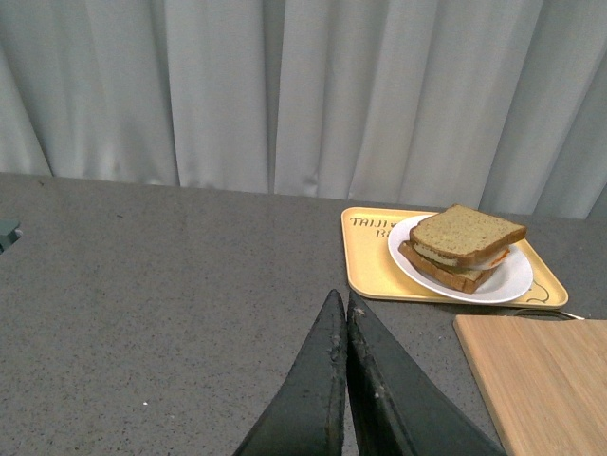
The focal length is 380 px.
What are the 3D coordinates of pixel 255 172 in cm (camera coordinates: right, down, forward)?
(-9.0, -11.6, 72.0)

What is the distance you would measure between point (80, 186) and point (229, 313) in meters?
0.463

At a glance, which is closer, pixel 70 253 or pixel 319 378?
pixel 319 378

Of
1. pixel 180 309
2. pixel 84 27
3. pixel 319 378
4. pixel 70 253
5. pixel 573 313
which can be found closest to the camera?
pixel 319 378

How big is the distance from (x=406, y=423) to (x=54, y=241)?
2.129ft

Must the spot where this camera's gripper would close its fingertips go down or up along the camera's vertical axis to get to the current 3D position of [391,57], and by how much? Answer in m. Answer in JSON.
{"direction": "up", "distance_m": 0.290}

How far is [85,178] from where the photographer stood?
749mm

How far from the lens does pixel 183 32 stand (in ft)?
1.906

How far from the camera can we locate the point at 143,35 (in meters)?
0.591

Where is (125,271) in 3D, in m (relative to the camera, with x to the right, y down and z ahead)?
(-0.247, 0.052, 0.525)

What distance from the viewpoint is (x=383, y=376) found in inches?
2.68

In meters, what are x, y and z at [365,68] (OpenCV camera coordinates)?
(0.100, -0.264, 0.605)

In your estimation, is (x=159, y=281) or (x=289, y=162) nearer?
(x=159, y=281)

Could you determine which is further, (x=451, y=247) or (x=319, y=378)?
(x=451, y=247)

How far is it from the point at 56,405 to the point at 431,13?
0.667 meters

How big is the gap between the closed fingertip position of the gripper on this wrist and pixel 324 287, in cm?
42.6

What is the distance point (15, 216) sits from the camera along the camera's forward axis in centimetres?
62.6

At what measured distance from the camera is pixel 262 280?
52.6 centimetres

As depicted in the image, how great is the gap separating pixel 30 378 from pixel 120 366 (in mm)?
84

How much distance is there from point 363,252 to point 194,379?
12.49 inches

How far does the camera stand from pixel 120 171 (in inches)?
28.90

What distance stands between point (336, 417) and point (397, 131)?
64.2 centimetres

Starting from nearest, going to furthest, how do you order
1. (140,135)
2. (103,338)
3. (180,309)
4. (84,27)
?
(103,338)
(180,309)
(84,27)
(140,135)

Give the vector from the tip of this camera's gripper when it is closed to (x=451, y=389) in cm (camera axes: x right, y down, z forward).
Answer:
(14.8, 14.3, 29.5)

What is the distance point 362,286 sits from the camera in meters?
0.525

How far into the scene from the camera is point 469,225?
1.787 ft

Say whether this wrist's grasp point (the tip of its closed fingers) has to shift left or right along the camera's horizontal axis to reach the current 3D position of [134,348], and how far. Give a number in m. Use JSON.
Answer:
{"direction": "left", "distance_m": 0.196}
